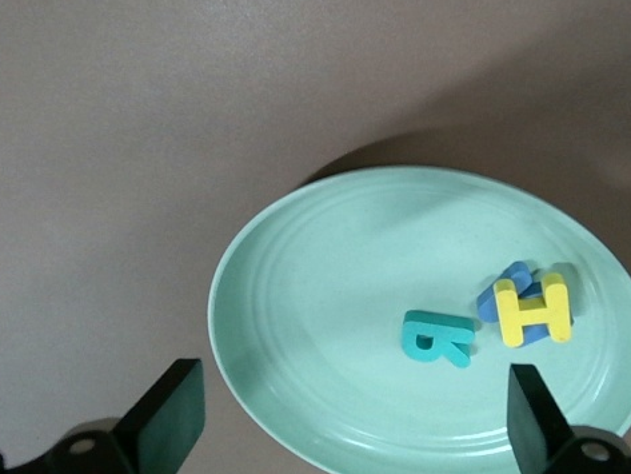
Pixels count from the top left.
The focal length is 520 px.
Operator: so is the mint green plate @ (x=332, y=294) left of the tool tip or what
(yes/no)
Robot: Yes.
Operator: I need to point straight at the blue letter @ (x=487, y=306). How much left/right, how much up/down in mm?
Robot: right 54, then up 6
Operator: To get my fingers lined up with the teal letter @ (x=435, y=339), which way and how far do I move sideways in mm?
Robot: right 32
Operator: Would the hand remain short of the blue letter @ (x=487, y=306) following a 100 mm forward move along its axis? (yes/no)
Robot: No.
Operator: What's the distance from my viewpoint to the mint green plate in mm?
Robot: 252
Operator: by how far is the mint green plate above or below the gripper axis in the wrist cam image
Answer in mm.
Robot: up 6
